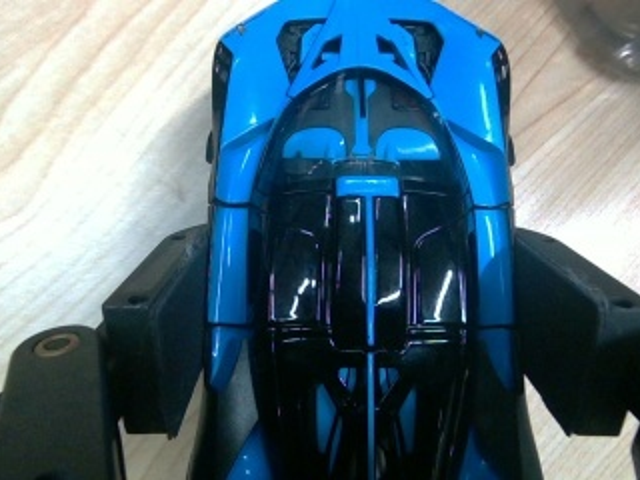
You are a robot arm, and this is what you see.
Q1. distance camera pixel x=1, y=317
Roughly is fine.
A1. 0.13 m

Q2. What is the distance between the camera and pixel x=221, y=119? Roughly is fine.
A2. 0.09 m

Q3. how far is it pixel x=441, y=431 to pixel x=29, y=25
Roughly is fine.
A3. 0.18 m

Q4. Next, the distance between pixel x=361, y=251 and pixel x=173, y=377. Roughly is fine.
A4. 0.04 m

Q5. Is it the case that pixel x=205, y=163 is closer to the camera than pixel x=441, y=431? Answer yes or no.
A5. no

